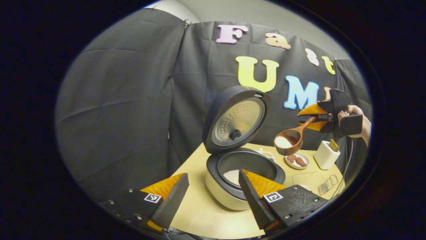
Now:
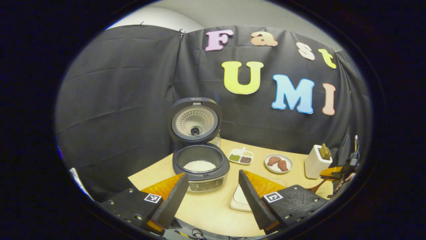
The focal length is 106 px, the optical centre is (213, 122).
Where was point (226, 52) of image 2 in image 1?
[240, 47]
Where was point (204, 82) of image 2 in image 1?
[214, 75]
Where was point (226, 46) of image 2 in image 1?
[240, 41]
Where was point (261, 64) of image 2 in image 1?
[277, 64]
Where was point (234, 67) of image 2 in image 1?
[250, 63]
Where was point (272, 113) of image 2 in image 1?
[284, 112]
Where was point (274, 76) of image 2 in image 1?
[286, 77]
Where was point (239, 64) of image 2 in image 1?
[255, 60]
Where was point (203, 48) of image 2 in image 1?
[213, 39]
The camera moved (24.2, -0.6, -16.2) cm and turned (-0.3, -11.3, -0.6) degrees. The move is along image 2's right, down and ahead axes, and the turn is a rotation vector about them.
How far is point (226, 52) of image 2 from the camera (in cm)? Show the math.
Same point in image 1: (240, 47)
Lens distortion: too large to triangulate
Depth by eye ≈ 75.3 cm
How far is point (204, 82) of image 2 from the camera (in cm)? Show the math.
Same point in image 1: (214, 75)
Lens distortion: too large to triangulate
Depth by eye ≈ 92.5 cm
